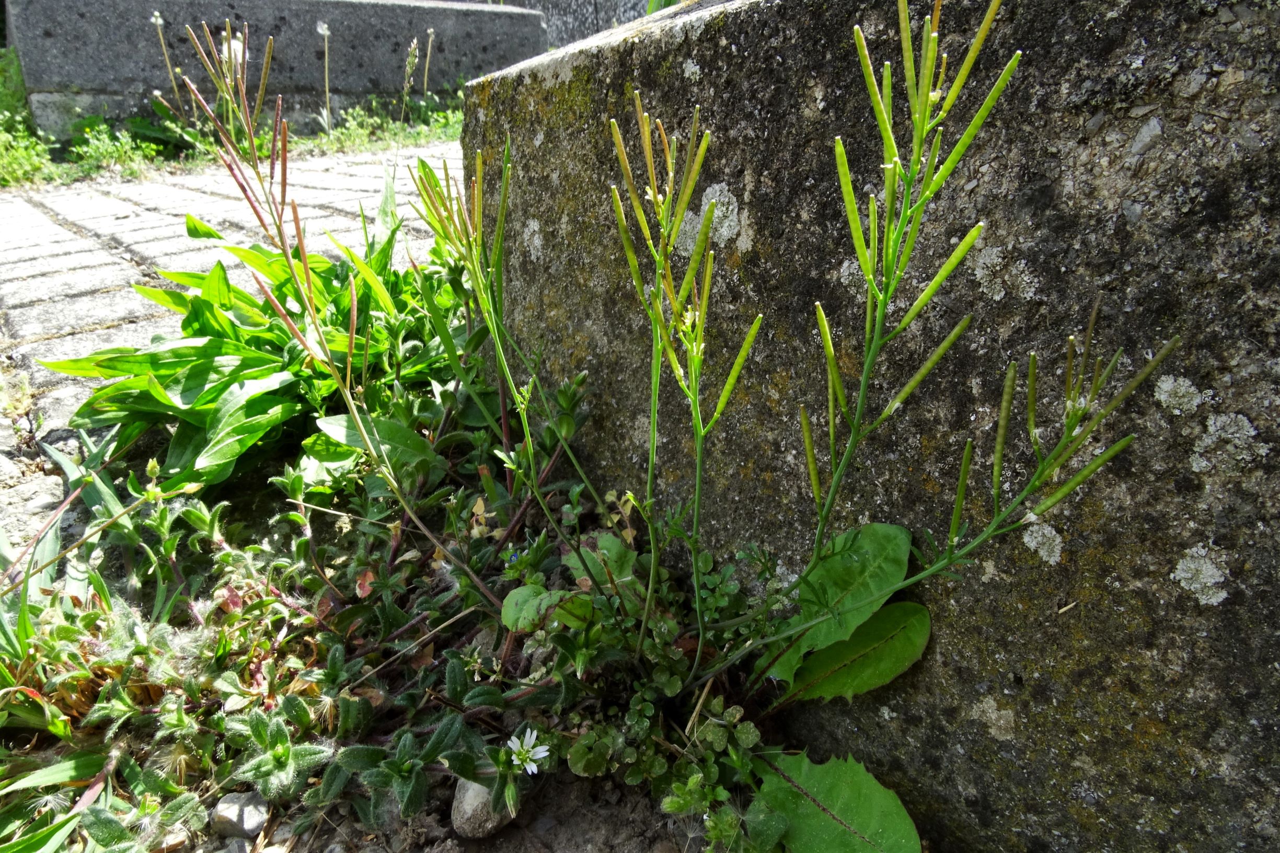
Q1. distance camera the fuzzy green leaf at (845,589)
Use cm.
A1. about 25.1 centimetres

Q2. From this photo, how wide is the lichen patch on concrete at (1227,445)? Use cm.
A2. about 1.4 centimetres

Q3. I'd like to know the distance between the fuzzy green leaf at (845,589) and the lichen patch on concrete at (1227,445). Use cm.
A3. about 9.3 centimetres

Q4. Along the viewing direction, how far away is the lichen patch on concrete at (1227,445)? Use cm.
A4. about 19.9 centimetres

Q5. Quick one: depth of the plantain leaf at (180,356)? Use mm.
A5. about 387 millimetres

